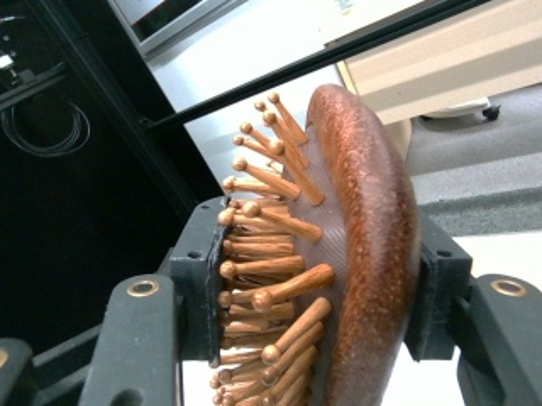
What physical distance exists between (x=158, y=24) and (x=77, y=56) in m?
0.33

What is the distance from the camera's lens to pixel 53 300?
1.21 m

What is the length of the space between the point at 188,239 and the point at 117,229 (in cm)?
143.0

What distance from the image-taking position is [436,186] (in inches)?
55.98

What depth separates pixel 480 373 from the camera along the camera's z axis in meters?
0.07

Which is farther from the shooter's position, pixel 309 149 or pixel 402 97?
pixel 402 97

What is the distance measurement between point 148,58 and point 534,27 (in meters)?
1.31

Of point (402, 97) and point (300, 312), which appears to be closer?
point (300, 312)

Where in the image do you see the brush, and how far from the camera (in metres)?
(353,254), 0.071 metres

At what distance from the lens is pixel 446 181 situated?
1.42 metres

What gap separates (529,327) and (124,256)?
4.906 feet

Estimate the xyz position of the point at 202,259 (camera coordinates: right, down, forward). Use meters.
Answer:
(-0.015, 0.013, 0.082)

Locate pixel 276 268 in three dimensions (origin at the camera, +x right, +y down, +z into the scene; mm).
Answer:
(1, 16, 92)

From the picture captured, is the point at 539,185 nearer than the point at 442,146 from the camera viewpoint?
Yes

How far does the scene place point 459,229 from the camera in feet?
3.93

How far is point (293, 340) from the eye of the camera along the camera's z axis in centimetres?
8.1

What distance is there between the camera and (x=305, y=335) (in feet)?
0.27

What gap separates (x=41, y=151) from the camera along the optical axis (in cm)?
123.6
